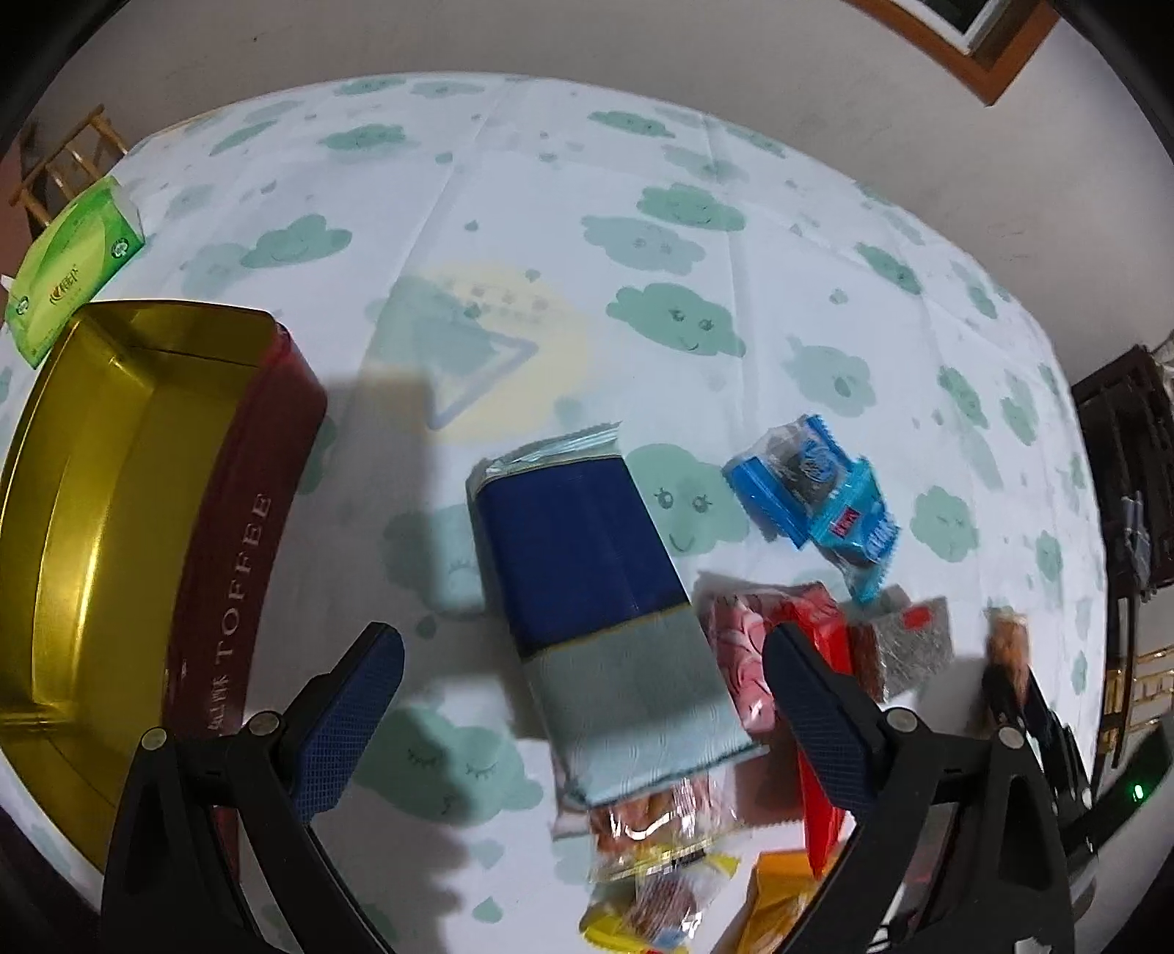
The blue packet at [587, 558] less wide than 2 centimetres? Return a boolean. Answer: False
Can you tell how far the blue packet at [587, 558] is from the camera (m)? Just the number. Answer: 0.136
